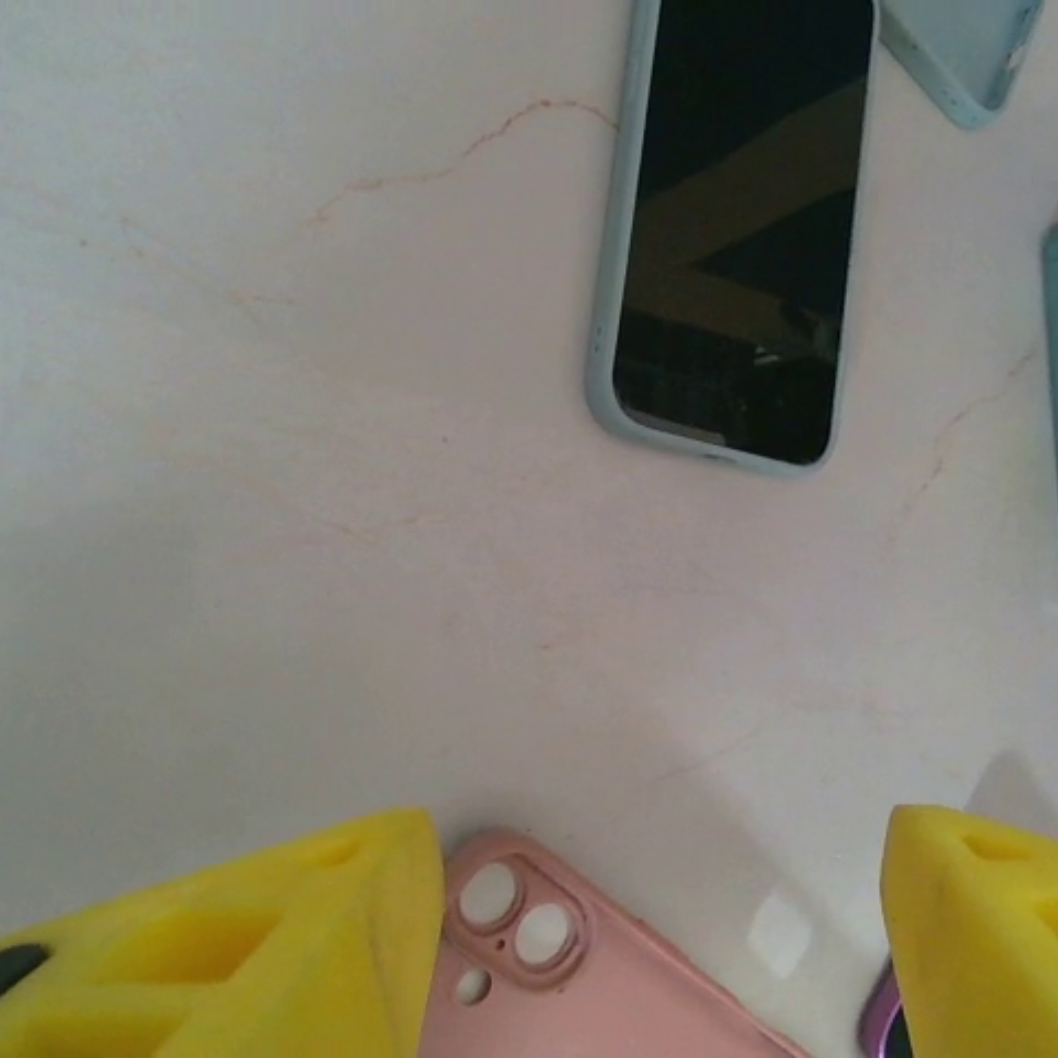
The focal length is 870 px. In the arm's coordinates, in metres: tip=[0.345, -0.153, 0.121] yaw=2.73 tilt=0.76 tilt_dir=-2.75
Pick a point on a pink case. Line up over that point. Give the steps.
Pink case: pixel (618, 992)
Where the gripper would land: (384, 727)
Offset right in the picture ≈ 0.054 m
Offset up in the picture ≈ -0.067 m
Picture right, in the arm's axes = (cos(yaw), sin(yaw)) = (cos(2.73), sin(2.73)) = (-0.916, 0.400)
Picture up, in the arm's axes = (-sin(yaw), cos(yaw)) = (-0.400, -0.916)
Move = offset right × picture right + offset up × picture up = 0.054 × (-0.916, 0.400) + (-0.067) × (-0.400, -0.916) = (-0.023, 0.083) m
Target = tip + move = (0.345, -0.153) + (-0.023, 0.083) = (0.322, -0.070) m
Length of the move = √((-0.023)² + 0.083²) = 0.086 m
Lined up to begin with (within 0.02 m)? 0.086 ≥ 0.02, so no
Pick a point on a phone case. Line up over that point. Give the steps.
Phone case: pixel (962, 49)
Where the gripper would land: (384, 727)
Offset right in the picture ≈ 0.181 m
Offset up in the picture ≈ 0.205 m
Picture right, in the arm's axes = (cos(yaw), sin(yaw)) = (cos(2.73), sin(2.73)) = (-0.916, 0.400)
Picture up, in the arm's axes = (-sin(yaw), cos(yaw)) = (-0.400, -0.916)
Move = offset right × picture right + offset up × picture up = 0.181 × (-0.916, 0.400) + 0.205 × (-0.400, -0.916) = (-0.248, -0.115) m
Target = tip + move = (0.345, -0.153) + (-0.248, -0.115) = (0.097, -0.268) m
Length of the move = √((-0.248)² + (-0.115)²) = 0.273 m
Lined up to begin with (within 0.02 m)? 0.273 ≥ 0.02, so no
